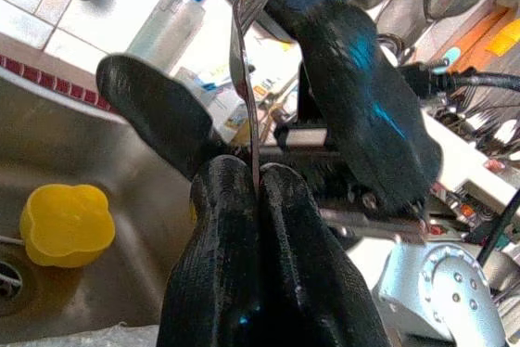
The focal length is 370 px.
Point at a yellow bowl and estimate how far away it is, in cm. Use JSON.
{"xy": [66, 223], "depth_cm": 43.8}
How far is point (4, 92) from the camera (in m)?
0.393
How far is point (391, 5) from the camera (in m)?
0.814
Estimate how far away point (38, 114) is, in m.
0.432
